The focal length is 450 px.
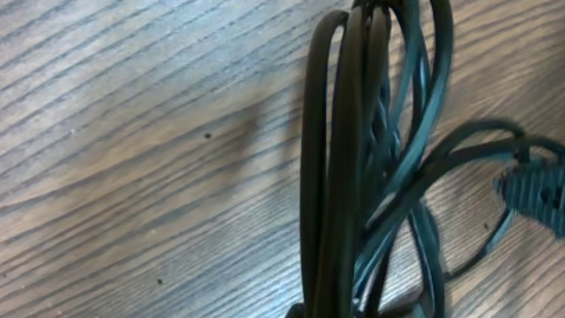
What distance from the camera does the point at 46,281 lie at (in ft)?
0.70

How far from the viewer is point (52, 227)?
21.2 cm

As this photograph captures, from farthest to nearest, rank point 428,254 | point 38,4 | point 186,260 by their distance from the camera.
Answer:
point 428,254 → point 186,260 → point 38,4

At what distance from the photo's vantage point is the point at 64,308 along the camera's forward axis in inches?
8.55

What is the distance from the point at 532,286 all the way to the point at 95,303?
0.820 ft

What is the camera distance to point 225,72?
21.6cm

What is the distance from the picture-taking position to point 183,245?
223 mm

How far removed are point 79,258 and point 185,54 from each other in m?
0.10

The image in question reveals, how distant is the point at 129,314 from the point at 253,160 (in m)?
0.09

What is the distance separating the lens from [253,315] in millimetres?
235

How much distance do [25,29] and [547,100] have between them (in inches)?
10.54

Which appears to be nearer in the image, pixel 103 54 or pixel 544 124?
pixel 103 54

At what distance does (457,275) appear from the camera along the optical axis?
0.838 feet

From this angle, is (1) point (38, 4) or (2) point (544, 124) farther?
(2) point (544, 124)

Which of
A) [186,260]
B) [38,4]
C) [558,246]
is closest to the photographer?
[38,4]

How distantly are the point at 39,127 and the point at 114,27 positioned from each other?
2.10 inches

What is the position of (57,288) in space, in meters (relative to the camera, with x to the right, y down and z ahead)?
(-0.101, 0.059, 0.215)

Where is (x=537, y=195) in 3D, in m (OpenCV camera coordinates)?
(0.112, 0.016, 0.186)

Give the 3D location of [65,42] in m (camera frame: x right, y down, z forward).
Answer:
(-0.091, -0.049, 0.203)

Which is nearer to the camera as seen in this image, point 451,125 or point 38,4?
point 38,4

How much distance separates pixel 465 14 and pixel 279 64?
10.6cm

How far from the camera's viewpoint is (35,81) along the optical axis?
20.3 cm

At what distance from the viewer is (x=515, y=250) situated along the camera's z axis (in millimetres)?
261
